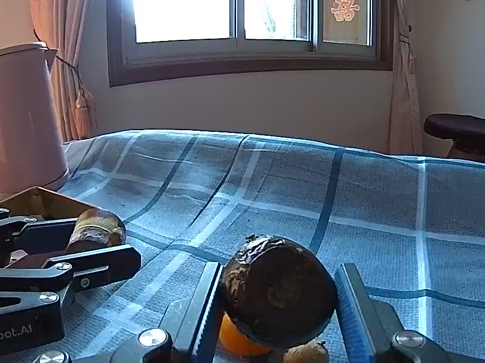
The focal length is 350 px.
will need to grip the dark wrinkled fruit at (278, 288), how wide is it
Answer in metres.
Maybe 0.037 m.
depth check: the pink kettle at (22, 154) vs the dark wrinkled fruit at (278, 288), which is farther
The pink kettle, I'd say.
